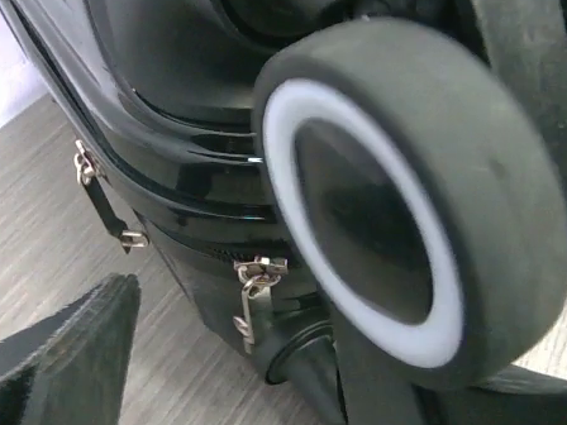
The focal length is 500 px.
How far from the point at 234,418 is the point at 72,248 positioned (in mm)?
147

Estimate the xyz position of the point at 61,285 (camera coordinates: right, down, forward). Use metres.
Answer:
(-0.131, 0.043, 0.281)

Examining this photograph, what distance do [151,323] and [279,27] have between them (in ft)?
0.700

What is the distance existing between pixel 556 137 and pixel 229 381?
0.211 m

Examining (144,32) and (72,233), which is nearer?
(144,32)

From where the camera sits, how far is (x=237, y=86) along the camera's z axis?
0.108m

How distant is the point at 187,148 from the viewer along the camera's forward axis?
0.402 ft

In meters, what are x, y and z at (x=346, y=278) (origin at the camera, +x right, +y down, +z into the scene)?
(0.009, 0.010, 0.074)

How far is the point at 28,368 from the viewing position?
2.99 inches

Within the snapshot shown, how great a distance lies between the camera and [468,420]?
0.066 meters

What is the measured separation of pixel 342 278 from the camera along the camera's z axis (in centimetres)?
7.5

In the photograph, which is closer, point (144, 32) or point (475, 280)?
point (475, 280)

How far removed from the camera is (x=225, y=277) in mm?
161

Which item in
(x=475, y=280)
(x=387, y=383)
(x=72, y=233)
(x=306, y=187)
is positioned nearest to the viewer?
(x=475, y=280)

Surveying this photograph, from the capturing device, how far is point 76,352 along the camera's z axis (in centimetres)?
9.2

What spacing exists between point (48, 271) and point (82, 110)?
17.0 centimetres

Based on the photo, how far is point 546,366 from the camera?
9.70 inches

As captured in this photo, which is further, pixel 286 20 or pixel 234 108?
pixel 234 108

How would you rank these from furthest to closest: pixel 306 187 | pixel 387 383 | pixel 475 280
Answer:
pixel 387 383, pixel 306 187, pixel 475 280

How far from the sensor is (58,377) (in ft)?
0.273

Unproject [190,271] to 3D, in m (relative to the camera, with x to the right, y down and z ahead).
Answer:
(-0.033, 0.021, 0.172)

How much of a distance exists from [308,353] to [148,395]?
0.089 metres
